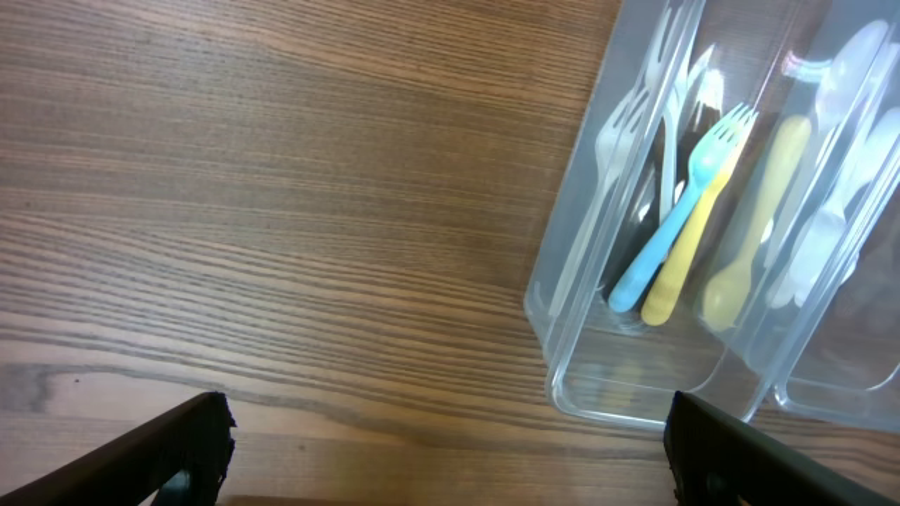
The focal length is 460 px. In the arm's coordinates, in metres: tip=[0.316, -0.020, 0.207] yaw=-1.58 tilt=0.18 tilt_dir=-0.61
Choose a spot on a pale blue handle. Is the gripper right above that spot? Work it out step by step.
Pale blue handle: pixel (633, 283)
Spot straight below the gripper: (416, 203)
Offset right in the picture ≈ 0.157 m
Offset up in the picture ≈ -0.060 m
Picture right, in the arm's axes = (cos(yaw), sin(yaw)) = (cos(-1.58), sin(-1.58)) = (-0.009, -1.000)
Picture up, in the arm's axes = (-sin(yaw), cos(yaw)) = (1.000, -0.009)
Move = offset right × picture right + offset up × picture up = 0.157 × (-0.009, -1.000) + (-0.060) × (1.000, -0.009) = (-0.061, -0.156) m
New position = tip + move = (0.316, -0.020) + (-0.061, -0.156) = (0.255, -0.176) m
Length of the move = √((-0.061)² + (-0.156)²) = 0.168 m
Lined up (within 0.02 m)? 0.168 ≥ 0.02, so no
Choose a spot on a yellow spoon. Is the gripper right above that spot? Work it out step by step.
Yellow spoon: pixel (726, 293)
Spot straight below the gripper: (416, 203)
Offset right in the picture ≈ 0.236 m
Offset up in the picture ≈ -0.072 m
Picture right, in the arm's axes = (cos(yaw), sin(yaw)) = (cos(-1.58), sin(-1.58)) = (-0.009, -1.000)
Picture up, in the arm's axes = (-sin(yaw), cos(yaw)) = (1.000, -0.009)
Move = offset right × picture right + offset up × picture up = 0.236 × (-0.009, -1.000) + (-0.072) × (1.000, -0.009) = (-0.074, -0.235) m
New position = tip + move = (0.316, -0.020) + (-0.074, -0.235) = (0.242, -0.255) m
Length of the move = √((-0.074)² + (-0.235)²) = 0.246 m
Lined up (within 0.02 m)? 0.246 ≥ 0.02, so no
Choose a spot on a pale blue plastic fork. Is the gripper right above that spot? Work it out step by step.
Pale blue plastic fork: pixel (713, 148)
Spot straight below the gripper: (416, 203)
Offset right in the picture ≈ 0.204 m
Offset up in the picture ≈ 0.038 m
Picture right, in the arm's axes = (cos(yaw), sin(yaw)) = (cos(-1.58), sin(-1.58)) = (-0.009, -1.000)
Picture up, in the arm's axes = (-sin(yaw), cos(yaw)) = (1.000, -0.009)
Move = offset right × picture right + offset up × picture up = 0.204 × (-0.009, -1.000) + 0.038 × (1.000, -0.009) = (0.036, -0.204) m
New position = tip + move = (0.316, -0.020) + (0.036, -0.204) = (0.352, -0.224) m
Length of the move = √(0.036² + (-0.204)²) = 0.207 m
Lined up (within 0.02 m)? 0.207 ≥ 0.02, so no
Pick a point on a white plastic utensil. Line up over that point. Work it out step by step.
White plastic utensil: pixel (841, 82)
Spot straight below the gripper: (416, 203)
Offset right in the picture ≈ 0.288 m
Offset up in the picture ≈ 0.082 m
Picture right, in the arm's axes = (cos(yaw), sin(yaw)) = (cos(-1.58), sin(-1.58)) = (-0.009, -1.000)
Picture up, in the arm's axes = (-sin(yaw), cos(yaw)) = (1.000, -0.009)
Move = offset right × picture right + offset up × picture up = 0.288 × (-0.009, -1.000) + 0.082 × (1.000, -0.009) = (0.079, -0.289) m
New position = tip + move = (0.316, -0.020) + (0.079, -0.289) = (0.395, -0.309) m
Length of the move = √(0.079² + (-0.289)²) = 0.300 m
Lined up already (within 0.02 m)? 0.300 ≥ 0.02, so no
